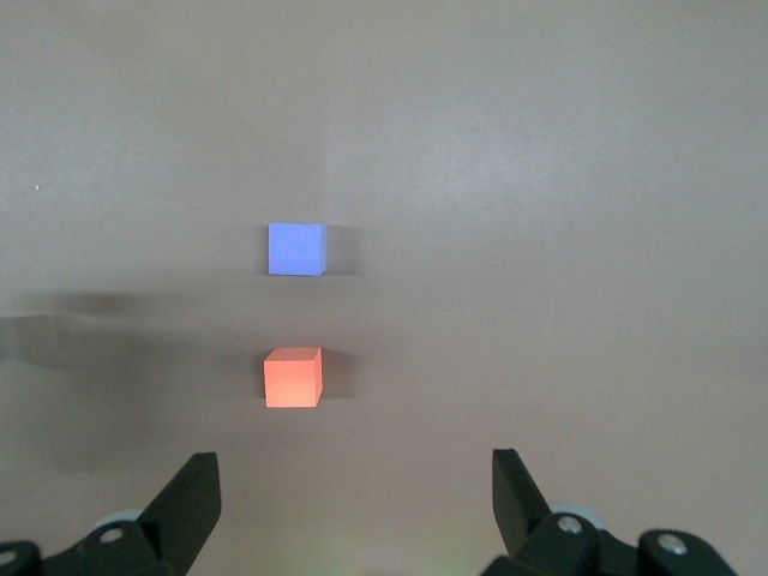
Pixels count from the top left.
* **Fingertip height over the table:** 452 mm
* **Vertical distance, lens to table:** 604 mm
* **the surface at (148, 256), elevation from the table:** 0 mm
